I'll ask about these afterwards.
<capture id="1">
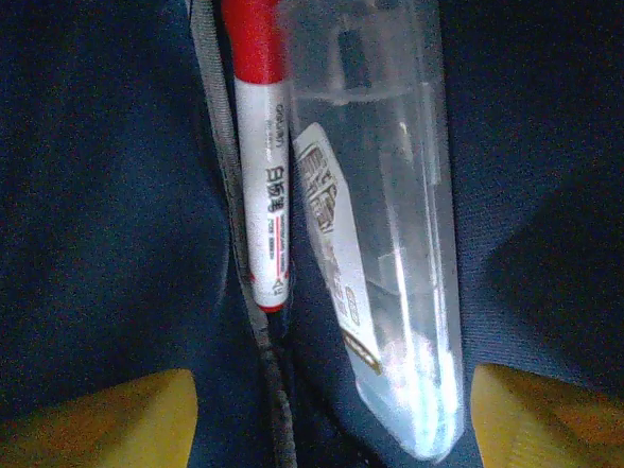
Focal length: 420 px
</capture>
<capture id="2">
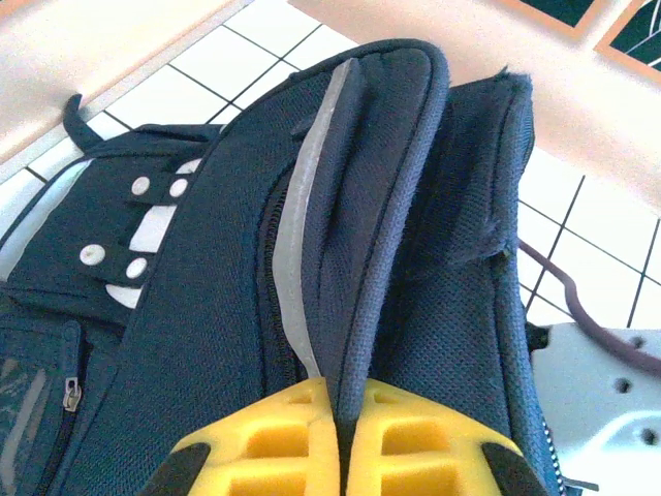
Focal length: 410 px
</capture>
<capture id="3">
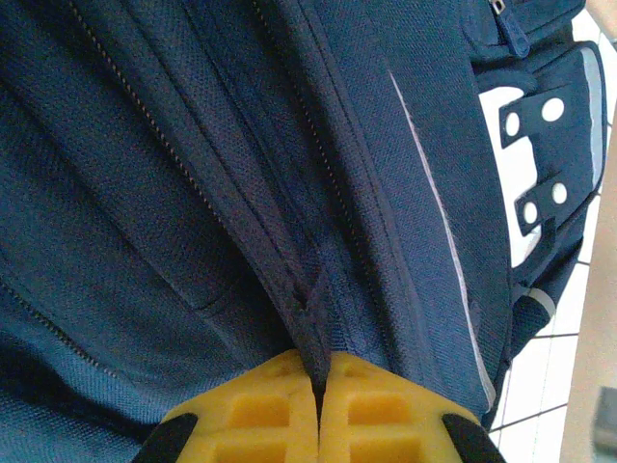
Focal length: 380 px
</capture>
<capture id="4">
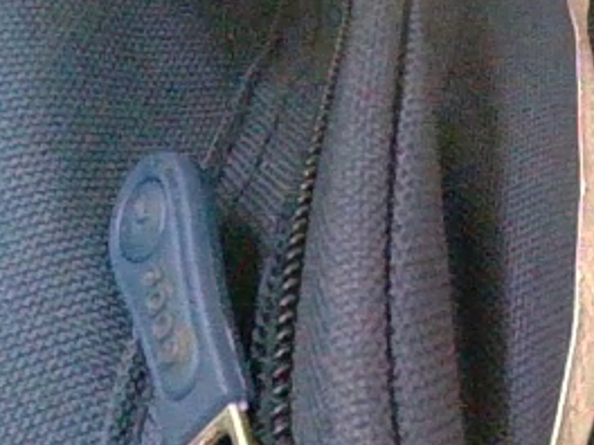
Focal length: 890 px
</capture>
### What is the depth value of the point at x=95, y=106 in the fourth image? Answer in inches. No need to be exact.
It's roughly 5 inches from the lens.

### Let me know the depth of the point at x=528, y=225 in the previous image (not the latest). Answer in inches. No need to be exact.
10 inches.

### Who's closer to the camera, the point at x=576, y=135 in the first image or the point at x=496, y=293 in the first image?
The point at x=576, y=135 in the first image is in front.

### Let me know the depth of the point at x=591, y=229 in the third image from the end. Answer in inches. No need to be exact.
Around 19 inches.

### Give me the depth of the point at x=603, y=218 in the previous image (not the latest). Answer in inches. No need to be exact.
Roughly 22 inches from the viewpoint.

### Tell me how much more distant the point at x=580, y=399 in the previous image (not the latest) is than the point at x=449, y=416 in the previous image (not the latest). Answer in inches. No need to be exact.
Roughly 20 inches.

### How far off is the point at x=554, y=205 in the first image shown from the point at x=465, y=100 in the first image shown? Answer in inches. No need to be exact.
Around 1 inch, point to point.

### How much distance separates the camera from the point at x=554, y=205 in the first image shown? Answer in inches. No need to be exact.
It's about 3 inches away.

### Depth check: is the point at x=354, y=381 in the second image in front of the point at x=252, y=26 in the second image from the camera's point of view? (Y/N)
Y

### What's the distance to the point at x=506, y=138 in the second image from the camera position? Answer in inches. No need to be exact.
I'd say 4 inches.

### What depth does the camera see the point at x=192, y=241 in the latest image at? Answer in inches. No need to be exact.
Depth: 4 inches.

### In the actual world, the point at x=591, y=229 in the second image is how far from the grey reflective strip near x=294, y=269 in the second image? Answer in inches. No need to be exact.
The distance is about 19 inches.

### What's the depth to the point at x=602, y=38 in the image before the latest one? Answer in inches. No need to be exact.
The depth is 19 inches.

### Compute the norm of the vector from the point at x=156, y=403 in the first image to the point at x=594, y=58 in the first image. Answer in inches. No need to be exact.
Roughly 4 inches in a straight line.

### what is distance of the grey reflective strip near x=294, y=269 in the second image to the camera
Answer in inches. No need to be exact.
Its depth is about 4 inches.

